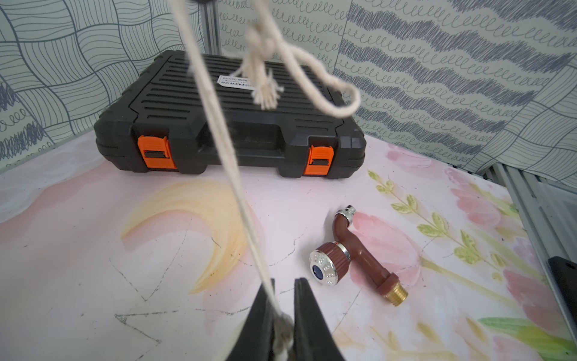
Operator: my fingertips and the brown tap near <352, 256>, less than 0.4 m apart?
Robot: Yes.
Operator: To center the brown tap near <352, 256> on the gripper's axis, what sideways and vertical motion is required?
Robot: Right 0.079 m and down 0.099 m.
